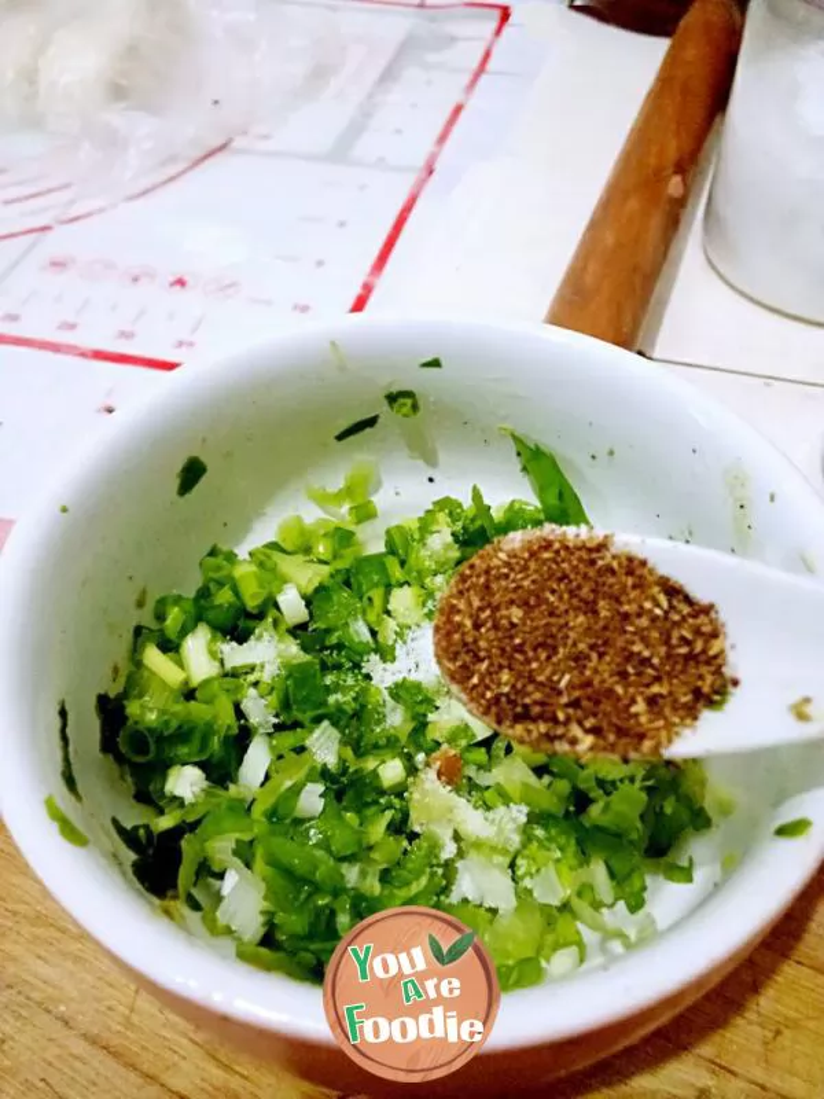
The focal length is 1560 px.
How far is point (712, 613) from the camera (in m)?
0.233
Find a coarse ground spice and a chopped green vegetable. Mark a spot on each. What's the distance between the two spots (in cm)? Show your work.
Coarse ground spice: at (580, 646), depth ≈ 23.3 cm
Chopped green vegetable: at (356, 754), depth ≈ 25.0 cm
Difference in the image plane ≈ 3.9 cm
Depth difference = 25.0 - 23.3 = 1.7 cm
Total distance = √(difference in the image plane² + depth difference²) = √(3.9² + 1.7²) = 4.3 cm
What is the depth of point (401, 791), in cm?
24.5
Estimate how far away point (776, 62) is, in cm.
30.2
